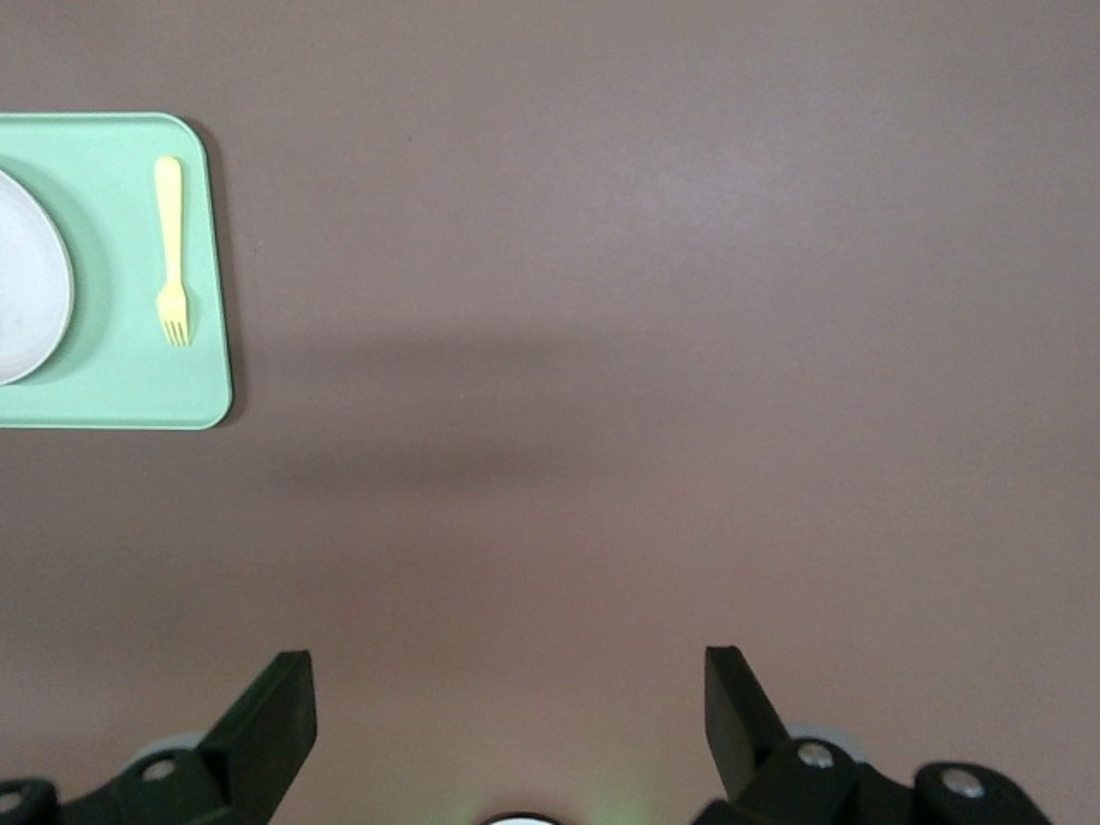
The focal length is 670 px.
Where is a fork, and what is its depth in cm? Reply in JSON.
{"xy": [165, 172], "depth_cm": 54.6}
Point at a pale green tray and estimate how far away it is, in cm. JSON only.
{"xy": [116, 377], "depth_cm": 59.4}
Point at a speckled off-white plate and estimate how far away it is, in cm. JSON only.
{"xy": [36, 274], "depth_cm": 57.3}
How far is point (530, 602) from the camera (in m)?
0.630
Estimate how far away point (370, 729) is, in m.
0.674
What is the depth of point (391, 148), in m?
0.542
